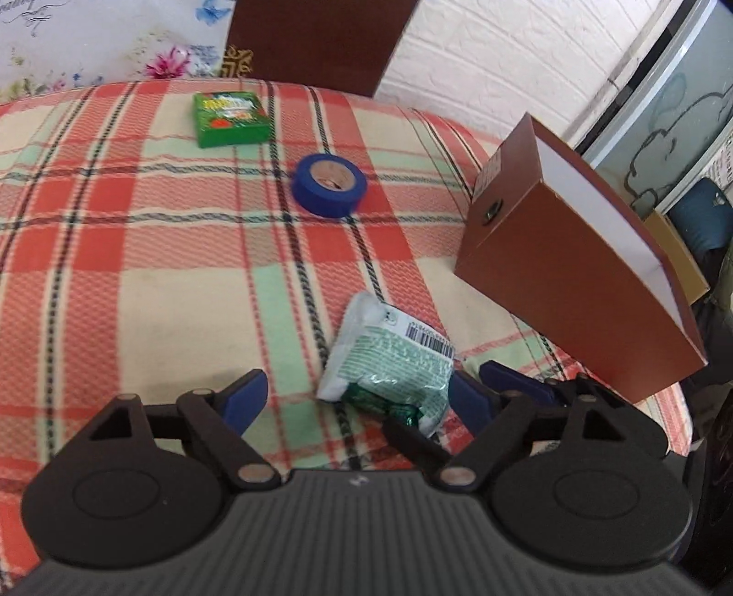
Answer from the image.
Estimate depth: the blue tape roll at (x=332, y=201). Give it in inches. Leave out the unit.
8.9
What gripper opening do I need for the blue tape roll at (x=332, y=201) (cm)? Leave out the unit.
5.0
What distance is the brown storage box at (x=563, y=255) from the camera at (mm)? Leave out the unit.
196
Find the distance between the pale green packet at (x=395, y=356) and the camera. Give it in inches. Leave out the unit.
6.4
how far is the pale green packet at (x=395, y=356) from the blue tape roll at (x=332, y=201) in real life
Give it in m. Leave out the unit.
0.118
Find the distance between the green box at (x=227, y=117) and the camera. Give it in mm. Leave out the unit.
225
